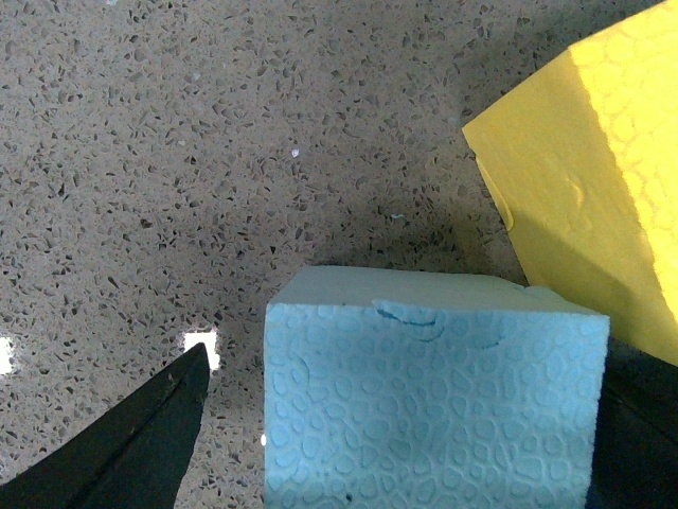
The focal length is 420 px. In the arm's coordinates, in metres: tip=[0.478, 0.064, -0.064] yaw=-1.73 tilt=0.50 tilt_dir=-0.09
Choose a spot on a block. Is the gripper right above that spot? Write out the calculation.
Block: pixel (434, 391)
Where the gripper would land: (372, 354)
Offset right in the picture ≈ 0.009 m
Offset up in the picture ≈ 0.000 m
Picture right, in the arm's axes = (cos(yaw), sin(yaw)) = (cos(-1.73), sin(-1.73)) = (-0.159, -0.987)
Picture up, in the arm's axes = (-sin(yaw), cos(yaw)) = (0.987, -0.159)
Move = offset right × picture right + offset up × picture up = 0.009 × (-0.159, -0.987) + 0.000 × (0.987, -0.159) = (-0.001, -0.009) m
Goal = tip + move = (0.478, 0.064) + (-0.001, -0.009) = (0.477, 0.055) m
Length of the move = √((-0.001)² + (-0.009)²) = 0.009 m
Lined up (within 0.02 m)? 0.009 < 0.02, so yes
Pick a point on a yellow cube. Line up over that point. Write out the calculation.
Yellow cube: pixel (593, 169)
Where the gripper would land: (372, 354)
Offset right in the picture ≈ 0.036 m
Offset up in the picture ≈ 0.039 m
Picture right, in the arm's axes = (cos(yaw), sin(yaw)) = (cos(-1.73), sin(-1.73)) = (-0.159, -0.987)
Picture up, in the arm's axes = (-sin(yaw), cos(yaw)) = (0.987, -0.159)
Move = offset right × picture right + offset up × picture up = 0.036 × (-0.159, -0.987) + 0.039 × (0.987, -0.159) = (0.033, -0.042) m
Goal = tip + move = (0.478, 0.064) + (0.033, -0.042) = (0.511, 0.022) m
Length of the move = √(0.033² + (-0.042)²) = 0.053 m
Lined up already (within 0.02 m)? 0.053 ≥ 0.02, so no
